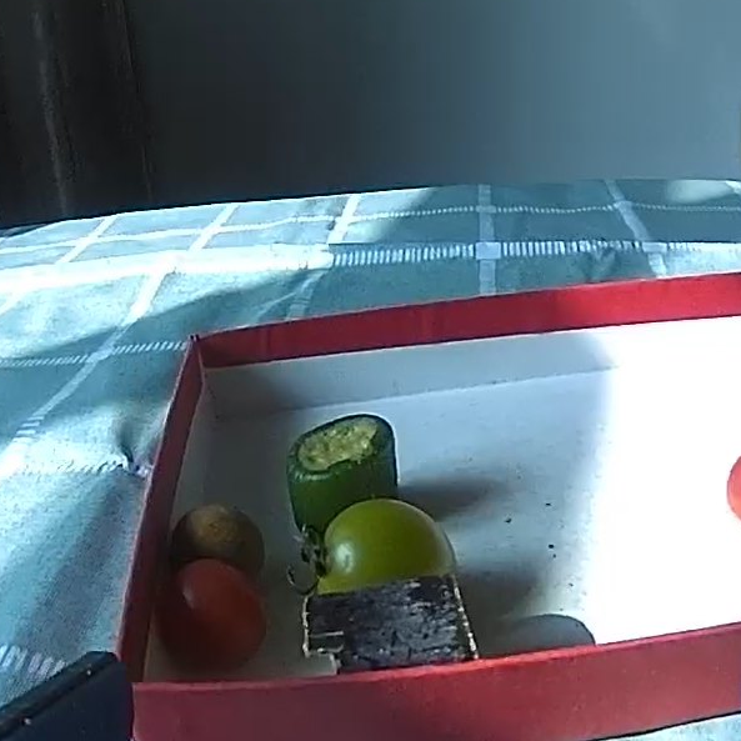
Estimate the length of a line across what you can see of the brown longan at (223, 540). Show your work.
Actual size ≈ 2.5 cm
Edges: (172, 530), (264, 548)
Size in pixels = √((264 − 172)² + (548 − 530)²) = 94 px
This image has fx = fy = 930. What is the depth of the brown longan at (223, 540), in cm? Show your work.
Depth = focal length × actual size / size in pixels = 930 × 2.5 / 94 = 24.7 cm
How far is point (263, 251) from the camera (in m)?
0.515
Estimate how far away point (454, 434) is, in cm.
32.9
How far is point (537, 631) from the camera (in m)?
0.236
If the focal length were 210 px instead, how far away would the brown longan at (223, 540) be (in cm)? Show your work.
Depth = focal length × actual size / size in pixels = 210 × 2.5 / 94 = 5.6 cm
